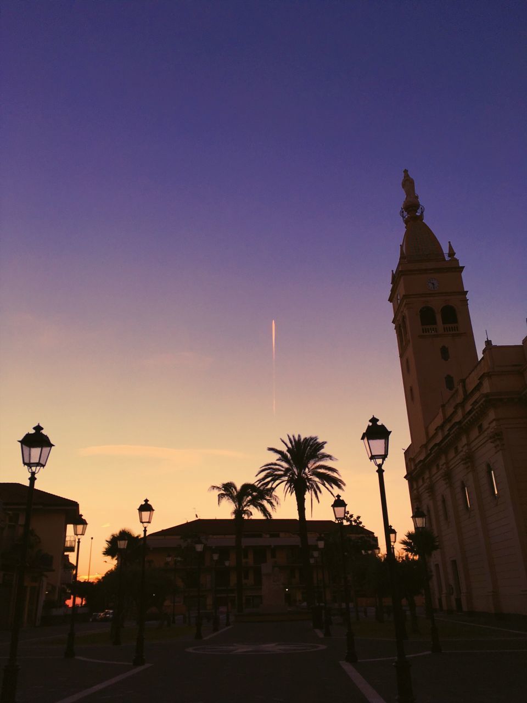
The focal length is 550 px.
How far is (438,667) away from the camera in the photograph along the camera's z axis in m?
13.3

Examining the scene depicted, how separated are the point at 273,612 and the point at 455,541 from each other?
1463 cm

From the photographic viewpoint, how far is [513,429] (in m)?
28.7

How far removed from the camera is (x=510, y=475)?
91.9 feet

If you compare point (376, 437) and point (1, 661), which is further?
point (1, 661)

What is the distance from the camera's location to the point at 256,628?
34.0 m

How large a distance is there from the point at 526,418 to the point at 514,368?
271cm

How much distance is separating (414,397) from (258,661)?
3994 cm

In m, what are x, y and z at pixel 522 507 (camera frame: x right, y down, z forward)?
(12.95, 7.79, 27.44)

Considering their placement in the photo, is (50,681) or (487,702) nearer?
(487,702)

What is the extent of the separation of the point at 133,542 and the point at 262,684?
5194cm

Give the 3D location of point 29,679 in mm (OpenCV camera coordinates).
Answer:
(-5675, 7970, 13320)

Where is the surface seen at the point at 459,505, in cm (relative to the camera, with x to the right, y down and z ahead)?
(1358, 1066, 3794)

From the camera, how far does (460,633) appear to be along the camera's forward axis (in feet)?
76.9

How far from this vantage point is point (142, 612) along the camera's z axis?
56.9 ft

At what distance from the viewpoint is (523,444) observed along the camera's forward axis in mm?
28312

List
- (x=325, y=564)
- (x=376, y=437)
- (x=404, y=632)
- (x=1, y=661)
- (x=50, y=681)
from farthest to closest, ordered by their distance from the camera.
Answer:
(x=325, y=564)
(x=404, y=632)
(x=1, y=661)
(x=50, y=681)
(x=376, y=437)

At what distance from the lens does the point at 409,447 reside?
55500mm

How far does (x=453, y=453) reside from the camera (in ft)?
127

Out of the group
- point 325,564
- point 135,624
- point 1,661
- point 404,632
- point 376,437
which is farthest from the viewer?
point 325,564

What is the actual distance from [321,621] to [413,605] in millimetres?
7330

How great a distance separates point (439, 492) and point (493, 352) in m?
17.4
